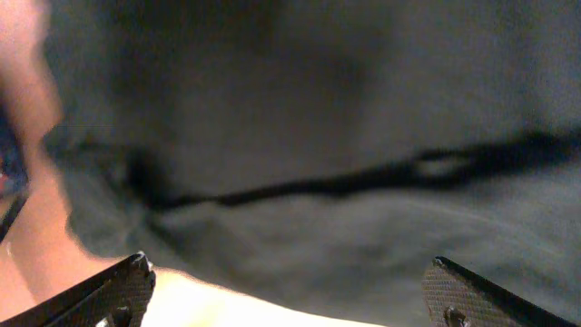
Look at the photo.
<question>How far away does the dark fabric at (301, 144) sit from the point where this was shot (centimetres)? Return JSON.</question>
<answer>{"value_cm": 22.2}</answer>
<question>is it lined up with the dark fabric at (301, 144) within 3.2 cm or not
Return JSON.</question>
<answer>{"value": true}</answer>
